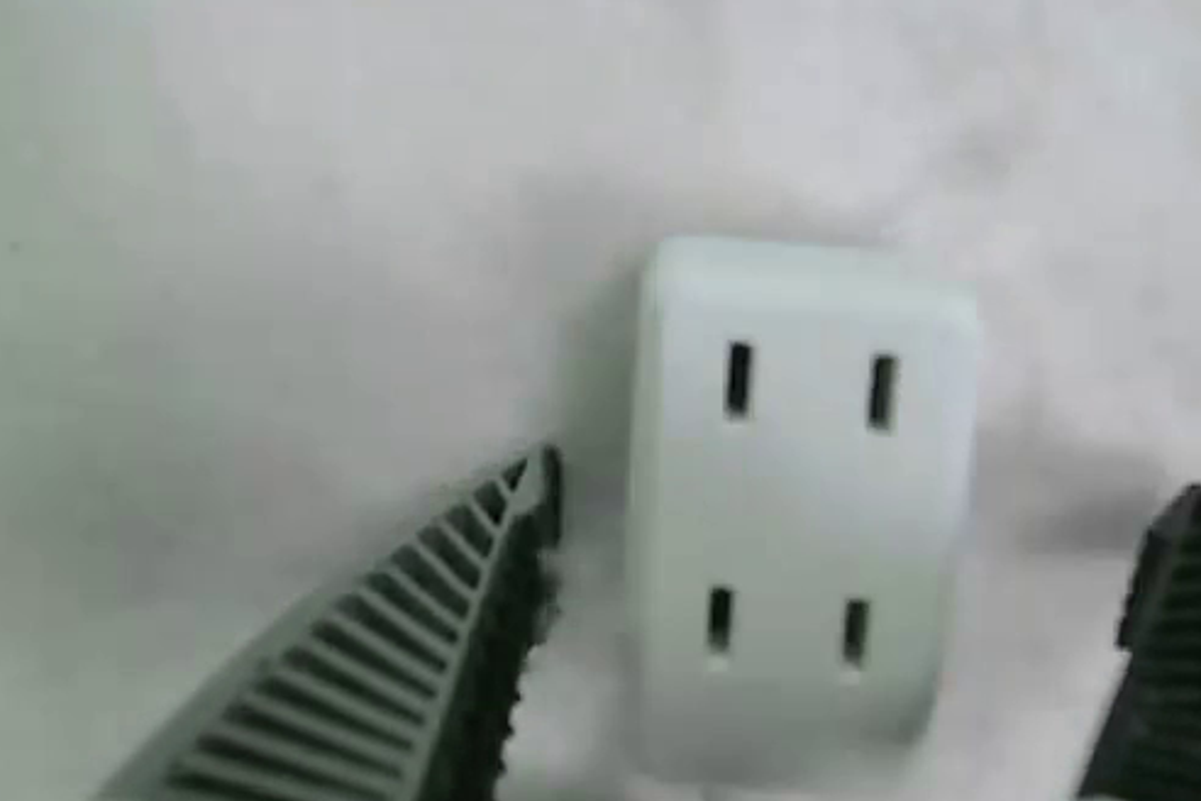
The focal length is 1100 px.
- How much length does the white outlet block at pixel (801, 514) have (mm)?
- 60 millimetres
